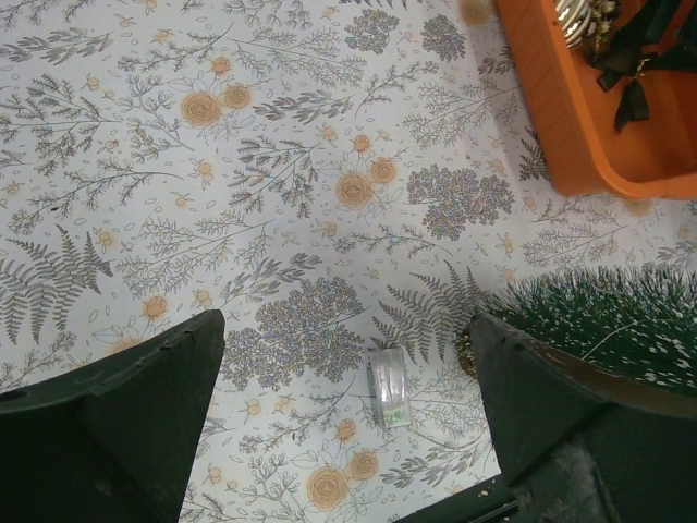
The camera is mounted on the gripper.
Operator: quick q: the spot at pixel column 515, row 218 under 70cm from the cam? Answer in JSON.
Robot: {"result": true}
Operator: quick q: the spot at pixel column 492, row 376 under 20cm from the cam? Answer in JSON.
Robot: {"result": true}
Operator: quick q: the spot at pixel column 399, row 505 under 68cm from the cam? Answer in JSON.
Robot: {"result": true}
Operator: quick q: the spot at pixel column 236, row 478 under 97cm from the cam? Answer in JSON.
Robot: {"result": true}
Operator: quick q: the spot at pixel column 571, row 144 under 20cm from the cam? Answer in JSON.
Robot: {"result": false}
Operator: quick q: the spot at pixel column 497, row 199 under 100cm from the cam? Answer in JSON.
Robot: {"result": true}
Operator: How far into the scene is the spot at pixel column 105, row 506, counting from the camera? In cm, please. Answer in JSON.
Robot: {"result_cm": 7.9}
